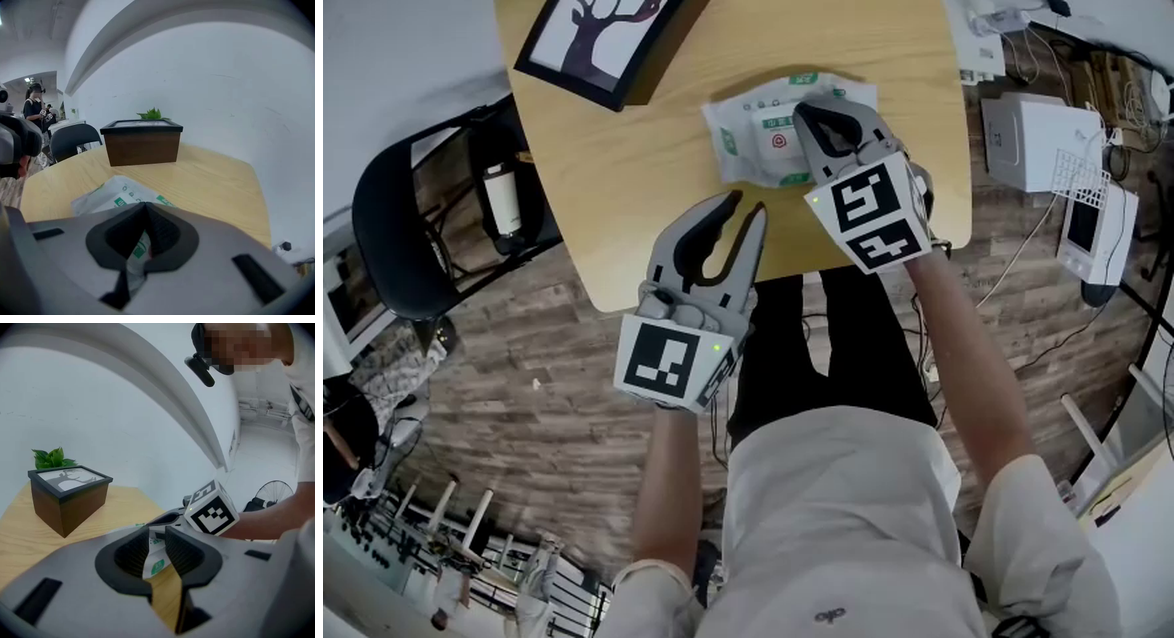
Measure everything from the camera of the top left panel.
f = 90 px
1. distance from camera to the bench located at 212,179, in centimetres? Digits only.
22.9
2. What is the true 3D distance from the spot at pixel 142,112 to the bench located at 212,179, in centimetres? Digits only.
50.3
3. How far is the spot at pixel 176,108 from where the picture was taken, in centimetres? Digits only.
41.3
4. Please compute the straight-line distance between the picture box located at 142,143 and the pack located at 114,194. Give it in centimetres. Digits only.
14.8
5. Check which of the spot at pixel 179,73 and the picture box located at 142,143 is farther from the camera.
spot at pixel 179,73
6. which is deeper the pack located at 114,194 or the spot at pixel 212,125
spot at pixel 212,125
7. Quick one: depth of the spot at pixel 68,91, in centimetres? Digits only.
131.6
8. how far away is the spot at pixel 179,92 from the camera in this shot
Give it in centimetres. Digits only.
37.1
